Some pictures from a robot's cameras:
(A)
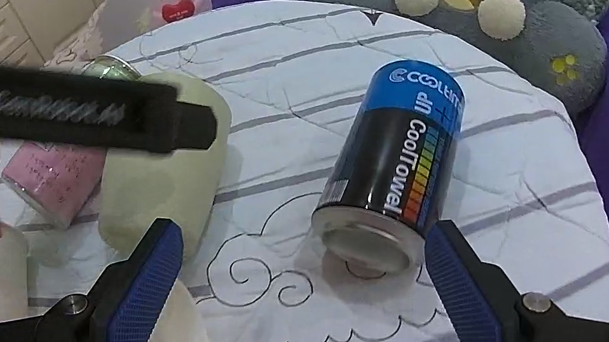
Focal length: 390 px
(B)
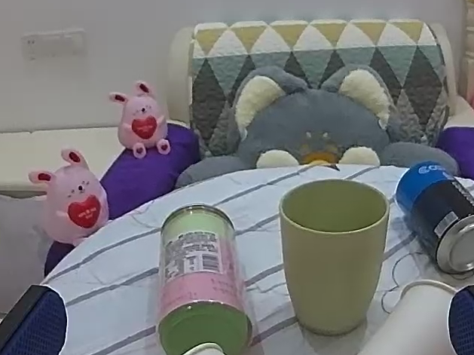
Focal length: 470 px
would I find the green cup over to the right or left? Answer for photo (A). left
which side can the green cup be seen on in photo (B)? right
